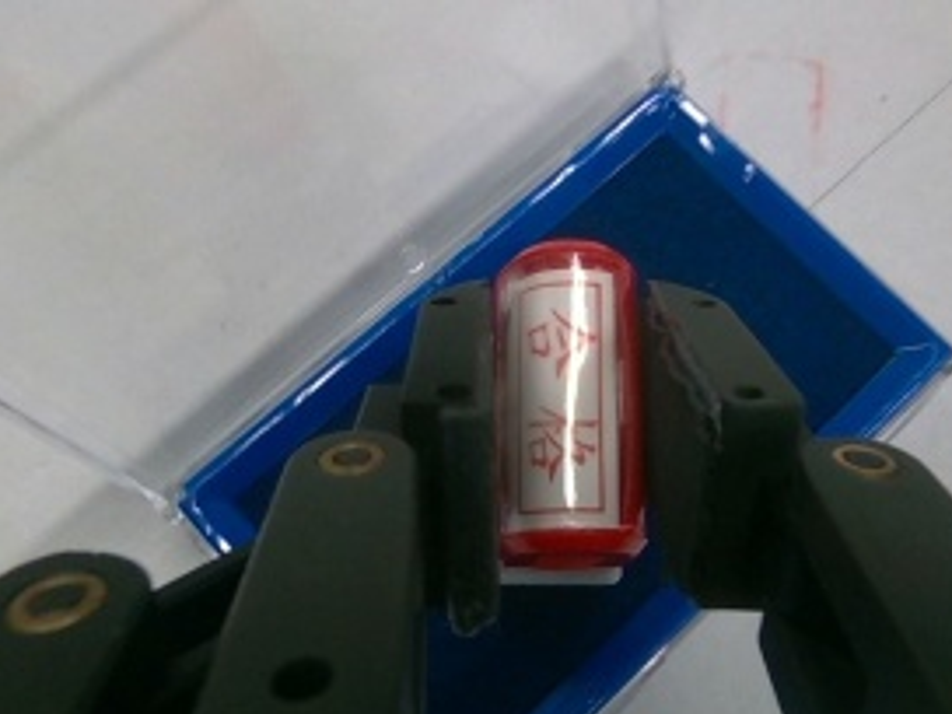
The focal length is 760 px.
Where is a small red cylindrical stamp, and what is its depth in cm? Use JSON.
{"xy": [568, 285], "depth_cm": 10.8}
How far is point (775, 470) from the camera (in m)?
0.084
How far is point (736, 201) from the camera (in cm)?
15.8
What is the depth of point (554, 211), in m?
0.156
